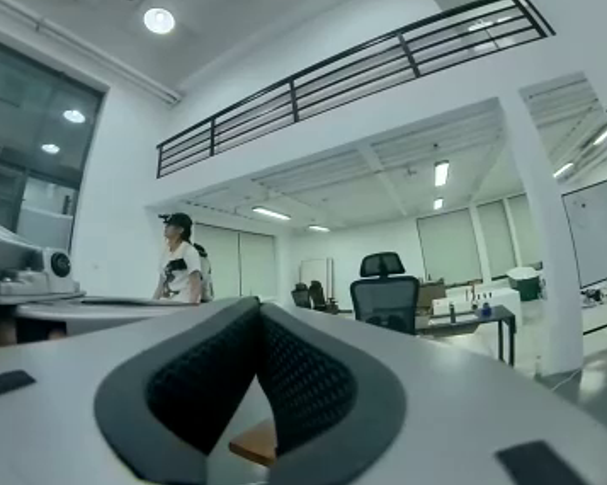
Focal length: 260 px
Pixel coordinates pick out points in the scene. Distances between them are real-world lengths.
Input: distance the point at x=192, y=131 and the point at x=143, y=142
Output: about 1.16 m
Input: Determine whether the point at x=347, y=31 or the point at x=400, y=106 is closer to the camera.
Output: the point at x=400, y=106
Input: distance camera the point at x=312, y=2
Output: about 2.73 m
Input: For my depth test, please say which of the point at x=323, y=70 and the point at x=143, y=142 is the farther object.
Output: the point at x=143, y=142
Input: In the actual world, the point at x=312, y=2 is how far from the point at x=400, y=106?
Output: about 2.35 m
